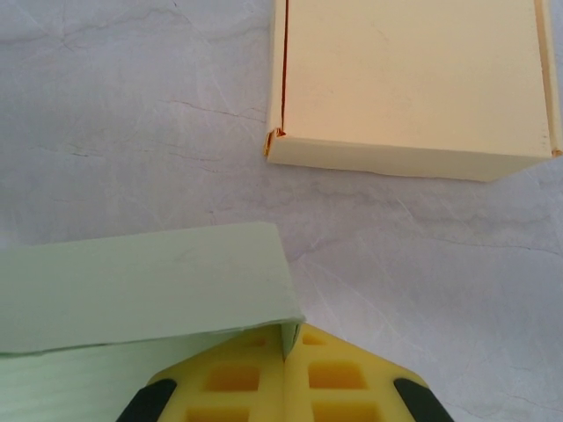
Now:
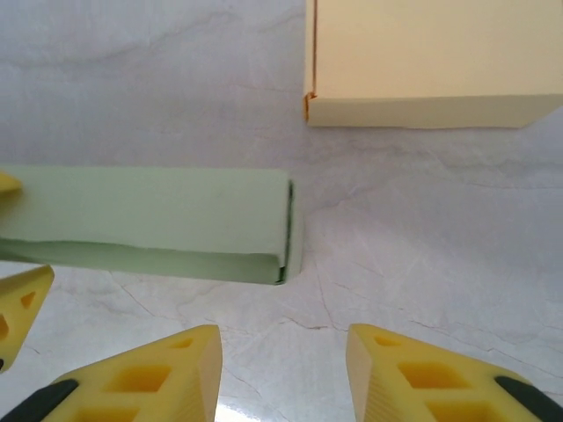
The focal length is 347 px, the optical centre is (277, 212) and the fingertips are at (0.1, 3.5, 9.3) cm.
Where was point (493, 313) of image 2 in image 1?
[460, 384]
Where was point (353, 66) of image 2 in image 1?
[330, 101]
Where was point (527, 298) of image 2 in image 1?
[492, 366]
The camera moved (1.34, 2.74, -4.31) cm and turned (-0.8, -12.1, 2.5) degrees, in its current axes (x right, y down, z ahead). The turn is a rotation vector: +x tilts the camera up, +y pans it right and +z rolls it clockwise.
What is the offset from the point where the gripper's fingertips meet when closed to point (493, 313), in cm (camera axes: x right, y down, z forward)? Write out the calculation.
Same point in image 1: (460, 384)
Lens distortion: small
Corrected for the turn = (460, 384) rotated by (0.8, 12.1, -2.5) degrees = (574, 393)
Shift in x = 574 - 493 = 81 px
Pixels from centre = 574 - 277 = 297 px
Depth = (focal length * move right - pixels from centre * move ahead) / shift = (347 * 1.34 - 297 * (-4.31)) / 81 = (464.98 - (-1280.07)) / 81 = 1745.05 / 81 = 21.5 cm
Right of the camera: about 13.5 cm
Down from the camera: about 6.4 cm
Offset = (right, down, depth) - fingertips = (13.5, 6.4, 21.5) - (0.1, 3.5, 9.3) = (13.4, 2.9, 12.2) cm
Would closing now pinch that exact spot? no
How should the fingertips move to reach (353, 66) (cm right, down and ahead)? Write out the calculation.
Same point in image 1: (330, 101)
Lens distortion: small
Corrected for the turn = (330, 101) rotated by (0.8, 12.1, -2.5) degrees = (404, 85)
Shift in x = 404 - 353 = 51 px
Pixels from centre = 404 - 277 = 127 px
Depth = (focal length * move right - pixels from centre * move ahead) / shift = (347 * 1.34 - 127 * (-4.31)) / 51 = (464.98 - (-547.37)) / 51 = 1012.35 / 51 = 19.9 cm
Right of the camera = (x - centre x) * depth / focal length = (353 - 277) * 19.9 / 347 = 4.4 cm
Down from the camera = (y - centre y) * depth / focal length = (66 - 212) * 19.9 / 347 = -8.4 cm
Offset = (right, down, depth) - fingertips = (4.4, -8.4, 19.9) - (0.1, 3.5, 9.3) = (4.3, -11.9, 10.6) cm
Would closing now pinch that exact spot? no
